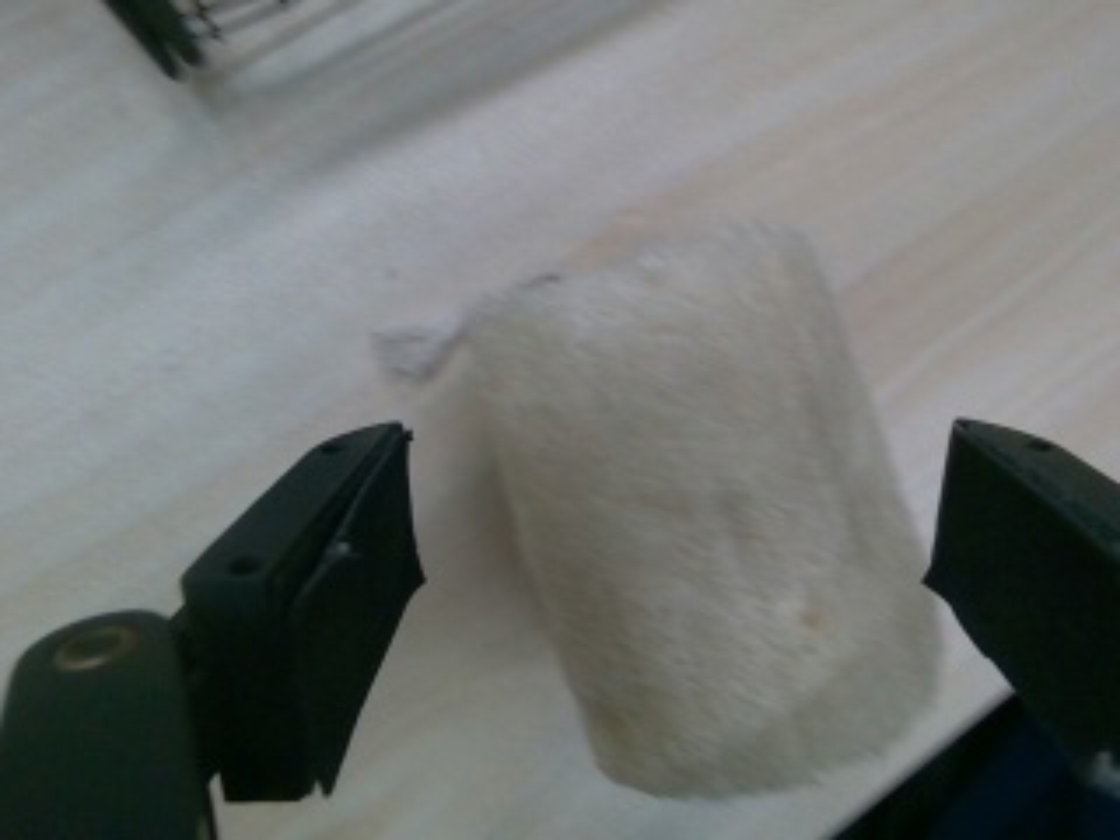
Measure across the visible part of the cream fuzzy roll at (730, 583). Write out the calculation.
Real size ≈ 7.6 cm
Endpoints: (627, 264), (796, 783)
Size in the image = √((796 − 627)² + (783 − 264)²) = 546 px
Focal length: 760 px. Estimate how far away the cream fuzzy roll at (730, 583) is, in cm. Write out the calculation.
Depth = focal length × real size / size in the image = 760 × 7.6 / 546 = 10.6 cm
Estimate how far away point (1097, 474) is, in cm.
8.2
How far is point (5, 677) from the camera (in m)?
0.139
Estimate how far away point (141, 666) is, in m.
0.060
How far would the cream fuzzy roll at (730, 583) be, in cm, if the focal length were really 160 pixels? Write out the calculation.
Depth = focal length × real size / size in the image = 160 × 7.6 / 546 = 2.2 cm
